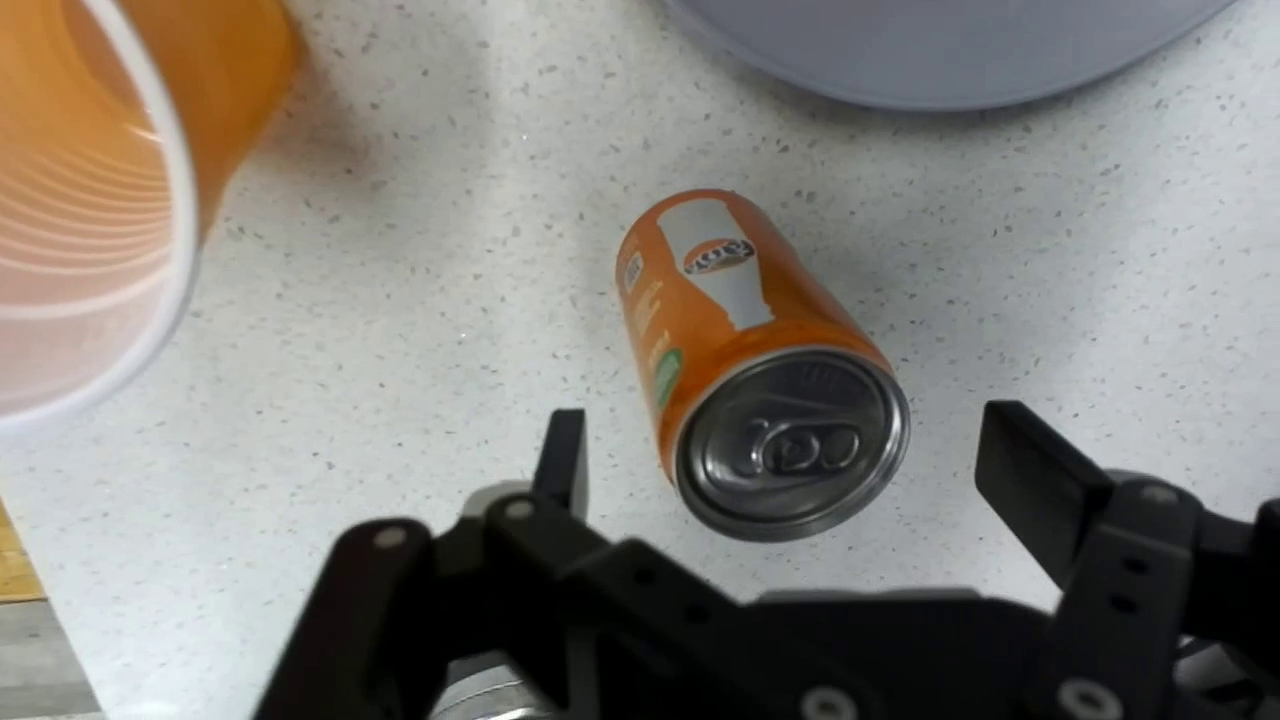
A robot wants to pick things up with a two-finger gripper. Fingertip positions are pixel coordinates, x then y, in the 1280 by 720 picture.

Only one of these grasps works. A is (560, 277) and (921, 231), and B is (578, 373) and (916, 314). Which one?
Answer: B

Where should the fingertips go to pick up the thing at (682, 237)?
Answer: [[620, 446], [893, 308]]

